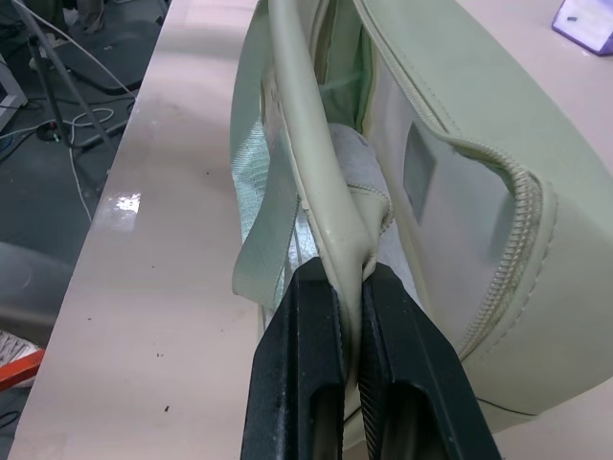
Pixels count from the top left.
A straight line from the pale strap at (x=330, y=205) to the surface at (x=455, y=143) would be 33 mm long.
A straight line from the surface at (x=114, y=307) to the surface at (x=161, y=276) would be 31 mm long.
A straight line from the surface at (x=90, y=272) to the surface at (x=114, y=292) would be 23 mm long.
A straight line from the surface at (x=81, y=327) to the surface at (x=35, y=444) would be 58 mm long.
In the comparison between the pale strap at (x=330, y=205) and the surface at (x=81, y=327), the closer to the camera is the pale strap at (x=330, y=205).
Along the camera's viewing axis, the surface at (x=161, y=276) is 234 mm out.
